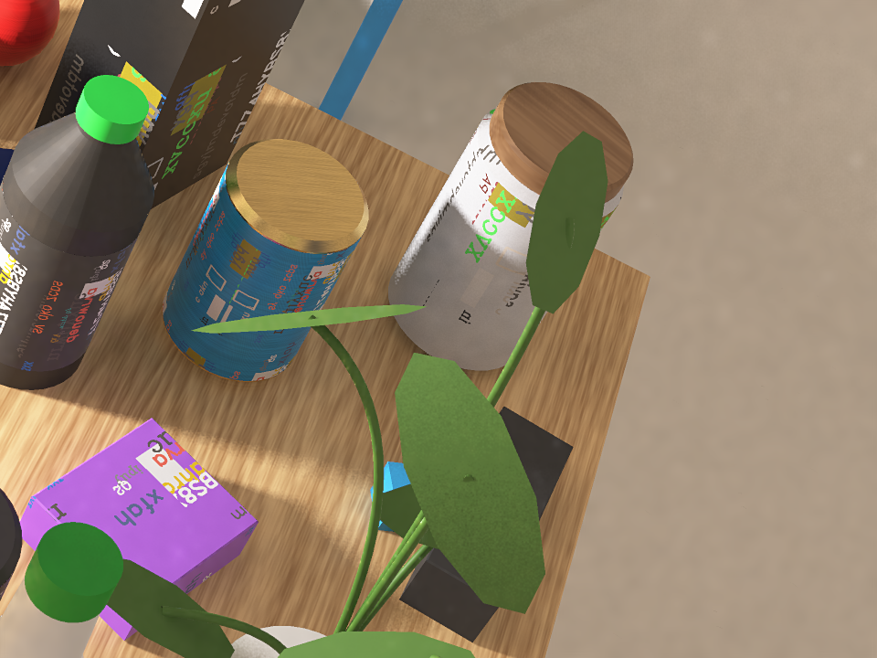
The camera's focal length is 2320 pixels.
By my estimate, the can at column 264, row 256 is 1114 millimetres from the camera.
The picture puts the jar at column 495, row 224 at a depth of 1175 millimetres.
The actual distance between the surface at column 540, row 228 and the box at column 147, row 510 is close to 349 millimetres.
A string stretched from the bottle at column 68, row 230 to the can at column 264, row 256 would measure 108 millimetres.
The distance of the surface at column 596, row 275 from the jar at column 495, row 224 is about 185 millimetres.
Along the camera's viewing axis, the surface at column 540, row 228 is 791 millimetres out.
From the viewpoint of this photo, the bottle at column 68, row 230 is 1046 millimetres away.
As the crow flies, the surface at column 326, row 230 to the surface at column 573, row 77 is 1736 millimetres.
